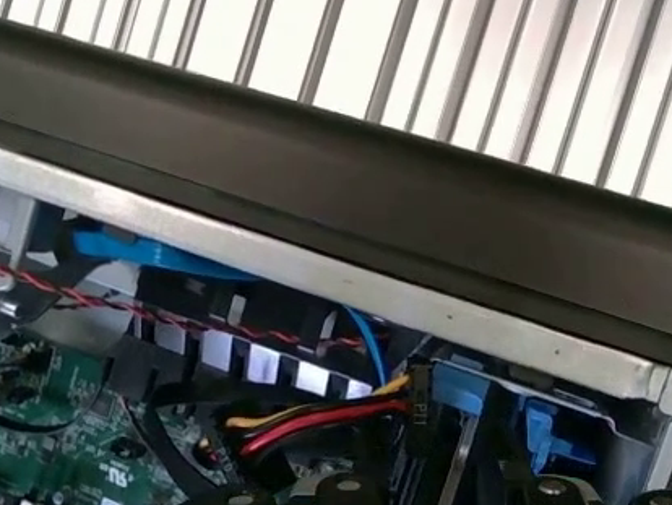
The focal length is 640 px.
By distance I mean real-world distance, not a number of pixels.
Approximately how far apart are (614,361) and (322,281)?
7.7cm

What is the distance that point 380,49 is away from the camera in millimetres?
349

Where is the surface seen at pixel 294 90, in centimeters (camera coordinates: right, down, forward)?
(-2.3, -9.1, 36.1)

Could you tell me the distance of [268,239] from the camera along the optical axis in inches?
6.91

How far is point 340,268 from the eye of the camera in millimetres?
170

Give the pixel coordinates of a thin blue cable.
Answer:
[364,336]

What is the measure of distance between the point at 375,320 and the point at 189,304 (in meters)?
0.085

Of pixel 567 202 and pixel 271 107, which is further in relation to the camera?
pixel 271 107

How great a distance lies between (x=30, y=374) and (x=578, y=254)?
328 millimetres

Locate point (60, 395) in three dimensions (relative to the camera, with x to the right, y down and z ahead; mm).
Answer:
(-155, 81, 371)

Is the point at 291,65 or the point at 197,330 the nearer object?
the point at 197,330

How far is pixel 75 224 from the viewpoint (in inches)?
8.70

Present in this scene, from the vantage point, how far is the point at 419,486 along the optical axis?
0.182 meters

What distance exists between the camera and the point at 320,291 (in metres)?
0.171

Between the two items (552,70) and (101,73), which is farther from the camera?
(552,70)

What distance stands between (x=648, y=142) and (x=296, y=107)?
0.703 feet

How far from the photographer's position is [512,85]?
32.9 cm

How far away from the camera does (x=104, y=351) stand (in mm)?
375
